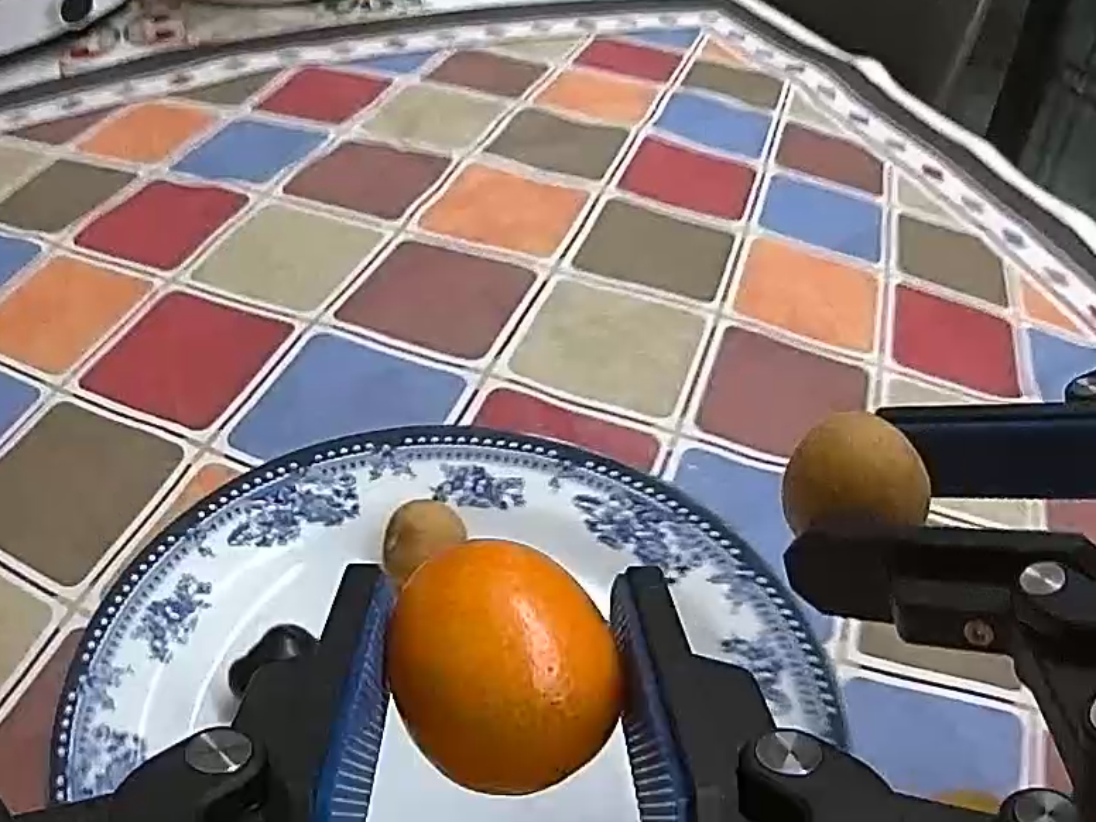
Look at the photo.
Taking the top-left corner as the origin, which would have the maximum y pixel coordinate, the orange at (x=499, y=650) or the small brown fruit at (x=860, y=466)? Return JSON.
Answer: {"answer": "the orange"}
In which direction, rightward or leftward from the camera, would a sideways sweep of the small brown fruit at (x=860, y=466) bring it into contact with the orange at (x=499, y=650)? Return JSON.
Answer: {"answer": "leftward"}
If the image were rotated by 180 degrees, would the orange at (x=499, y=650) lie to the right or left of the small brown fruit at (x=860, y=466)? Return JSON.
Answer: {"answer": "right"}
